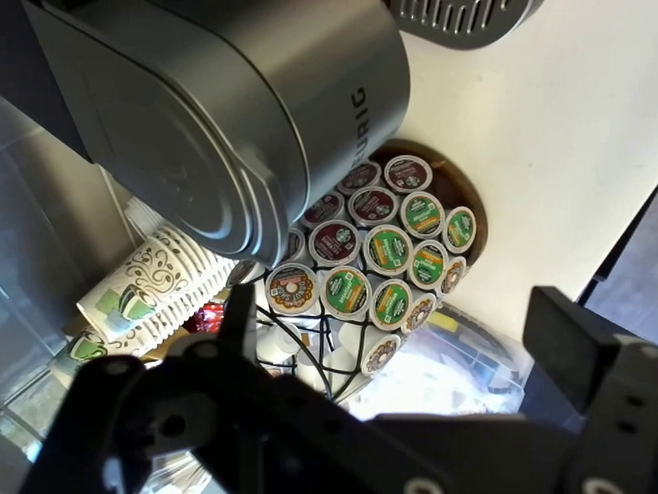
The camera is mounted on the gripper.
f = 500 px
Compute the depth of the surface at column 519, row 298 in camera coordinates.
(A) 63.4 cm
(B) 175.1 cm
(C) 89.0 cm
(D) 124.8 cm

A

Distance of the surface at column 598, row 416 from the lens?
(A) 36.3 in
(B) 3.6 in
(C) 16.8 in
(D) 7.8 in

B

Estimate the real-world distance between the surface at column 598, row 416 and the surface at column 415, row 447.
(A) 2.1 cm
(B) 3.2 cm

B

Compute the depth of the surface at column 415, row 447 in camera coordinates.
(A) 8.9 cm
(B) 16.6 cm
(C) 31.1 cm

A

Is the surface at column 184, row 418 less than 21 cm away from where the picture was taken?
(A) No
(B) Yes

B

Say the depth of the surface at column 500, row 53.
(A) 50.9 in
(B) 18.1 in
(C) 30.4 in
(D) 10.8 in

B

